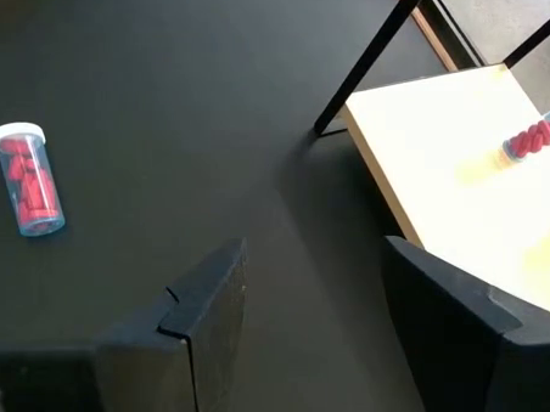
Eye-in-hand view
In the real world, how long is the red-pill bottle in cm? 6.6 cm
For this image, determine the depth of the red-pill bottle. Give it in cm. 22.3 cm
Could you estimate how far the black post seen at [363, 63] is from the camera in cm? 25.3 cm
